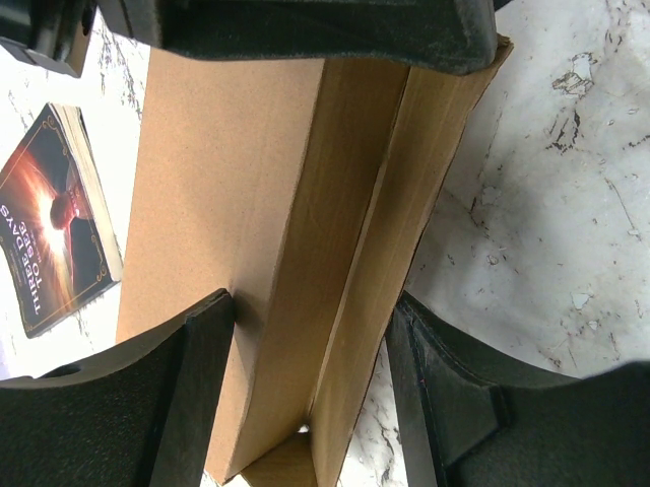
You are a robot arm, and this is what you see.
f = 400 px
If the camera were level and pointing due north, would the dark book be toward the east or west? west
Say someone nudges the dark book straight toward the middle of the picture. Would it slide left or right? right
